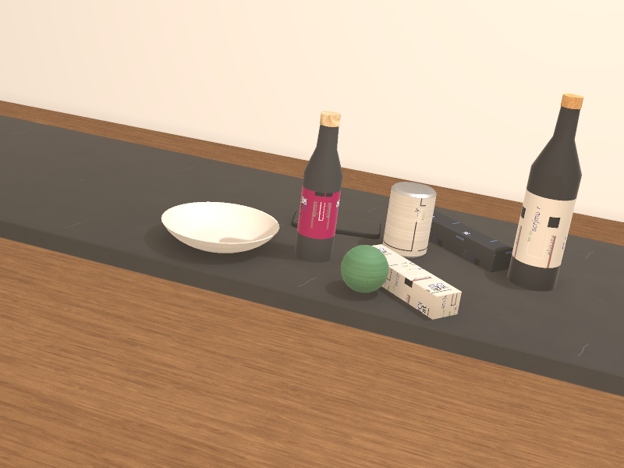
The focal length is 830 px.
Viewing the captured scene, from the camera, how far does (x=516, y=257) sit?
1.306 metres

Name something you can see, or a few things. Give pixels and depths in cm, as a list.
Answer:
- bottle [548, 205]: 125.3 cm

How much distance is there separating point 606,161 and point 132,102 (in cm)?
290.1

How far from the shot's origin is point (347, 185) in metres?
4.723

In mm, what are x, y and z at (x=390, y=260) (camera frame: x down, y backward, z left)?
(39, -1251, -118)

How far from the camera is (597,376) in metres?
1.081

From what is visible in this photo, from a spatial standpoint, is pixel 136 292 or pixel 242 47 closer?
pixel 136 292

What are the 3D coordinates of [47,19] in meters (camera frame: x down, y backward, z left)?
(-1.370, -5.335, 1.689)

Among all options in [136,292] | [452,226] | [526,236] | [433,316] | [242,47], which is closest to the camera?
[433,316]

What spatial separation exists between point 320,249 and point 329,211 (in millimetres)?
62

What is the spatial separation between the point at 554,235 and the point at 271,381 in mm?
1530

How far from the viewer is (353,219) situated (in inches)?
58.72

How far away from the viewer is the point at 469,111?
4.732 meters

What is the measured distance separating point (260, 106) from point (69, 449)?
3.209m

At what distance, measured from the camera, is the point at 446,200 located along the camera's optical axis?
467.8 centimetres

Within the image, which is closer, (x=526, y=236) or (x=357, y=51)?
(x=526, y=236)

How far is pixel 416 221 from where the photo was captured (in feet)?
4.404

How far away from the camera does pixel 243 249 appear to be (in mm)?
1266
